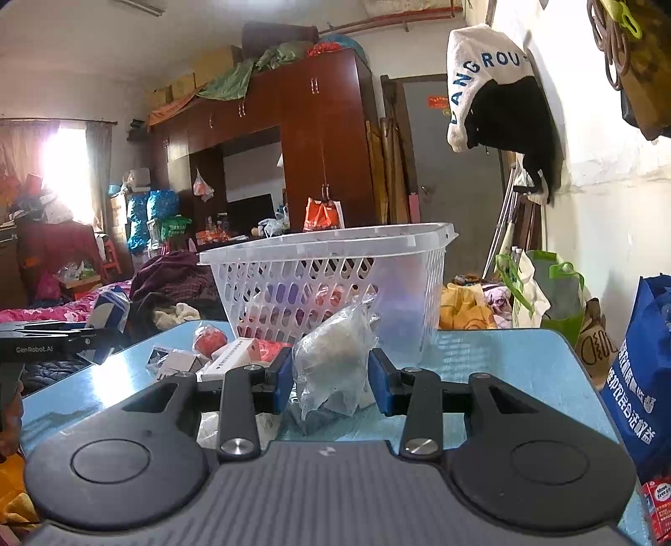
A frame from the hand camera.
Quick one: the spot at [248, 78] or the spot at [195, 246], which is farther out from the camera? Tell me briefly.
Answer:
The spot at [195, 246], by depth.
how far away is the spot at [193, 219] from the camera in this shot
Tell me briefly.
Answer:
Close to 10.7 feet.
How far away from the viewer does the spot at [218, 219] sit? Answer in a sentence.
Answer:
It's roughly 11.4 feet from the lens.
